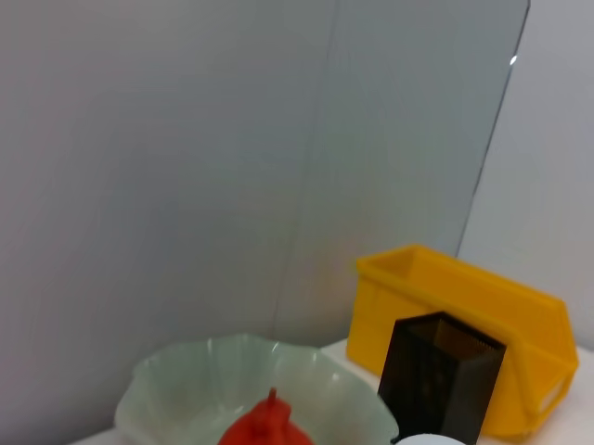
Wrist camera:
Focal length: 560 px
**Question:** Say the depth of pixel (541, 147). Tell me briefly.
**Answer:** Maybe 832 mm.

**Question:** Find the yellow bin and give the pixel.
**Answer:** (464, 297)

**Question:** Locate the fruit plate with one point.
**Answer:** (186, 380)

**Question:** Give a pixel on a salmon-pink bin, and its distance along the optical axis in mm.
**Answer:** This photo doesn't show any salmon-pink bin.

